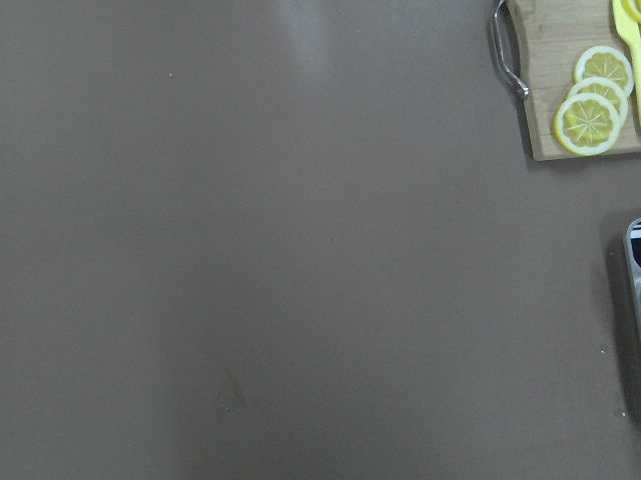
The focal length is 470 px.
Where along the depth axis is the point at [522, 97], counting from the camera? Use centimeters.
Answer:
42cm.
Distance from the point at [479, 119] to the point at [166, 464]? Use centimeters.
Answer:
40cm.
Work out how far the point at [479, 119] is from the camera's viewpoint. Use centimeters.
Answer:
42cm.
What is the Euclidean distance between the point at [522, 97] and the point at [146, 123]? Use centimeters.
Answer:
34cm.
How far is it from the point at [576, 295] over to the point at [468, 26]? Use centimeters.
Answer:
26cm.
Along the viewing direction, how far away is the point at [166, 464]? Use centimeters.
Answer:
38cm.
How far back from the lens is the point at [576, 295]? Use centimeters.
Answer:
40cm.
